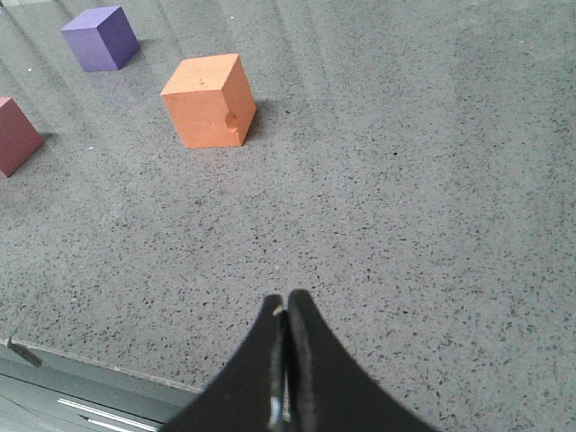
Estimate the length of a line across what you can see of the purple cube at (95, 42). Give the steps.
Physical size ~ 8.2 cm
Edge pixels: (74, 53), (130, 25)
Size in pixels = sqrt((130 - 74)**2 + (53 - 25)**2) = 63 px
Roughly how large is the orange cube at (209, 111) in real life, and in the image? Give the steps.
Physical size ~ 8.3 cm
Edge pixels: (203, 58), (214, 146)
Size in pixels = sqrt((214 - 203)**2 + (146 - 58)**2) = 89 px
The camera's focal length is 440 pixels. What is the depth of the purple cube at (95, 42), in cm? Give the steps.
Distance = focal length * physical size / size in pixels = 440 * 8.2 / 63 = 57.3 cm
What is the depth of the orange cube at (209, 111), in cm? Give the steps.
Distance = focal length * physical size / size in pixels = 440 * 8.3 / 89 = 41.0 cm
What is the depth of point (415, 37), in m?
0.48
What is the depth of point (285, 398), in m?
0.18
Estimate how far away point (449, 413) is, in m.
0.22
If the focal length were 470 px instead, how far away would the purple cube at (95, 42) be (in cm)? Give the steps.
Distance = focal length * physical size / size in pixels = 470 * 8.2 / 63 = 61.2 cm
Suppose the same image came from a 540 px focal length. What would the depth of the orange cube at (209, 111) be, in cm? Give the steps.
Distance = focal length * physical size / size in pixels = 540 * 8.3 / 89 = 50.4 cm
